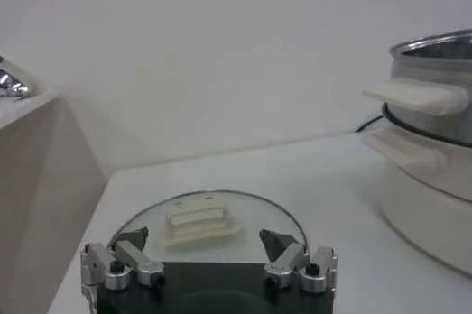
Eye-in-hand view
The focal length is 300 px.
(1) Which is further off, the handle at pixel (x=413, y=156) or the lid at pixel (x=205, y=226)?
(a) the handle
(b) the lid
Solution: b
(2) The handle at pixel (x=413, y=156) — how long is it?
(a) 4 cm
(b) 8 cm
Solution: b
